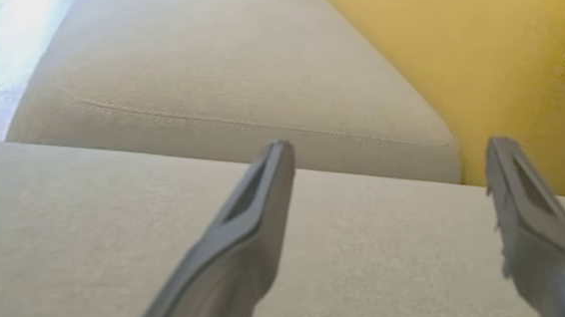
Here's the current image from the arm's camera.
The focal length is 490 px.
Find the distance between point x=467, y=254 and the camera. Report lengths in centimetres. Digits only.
36.6

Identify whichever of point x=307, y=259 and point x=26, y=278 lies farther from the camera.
point x=307, y=259

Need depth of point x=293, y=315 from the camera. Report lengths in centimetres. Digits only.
28.3

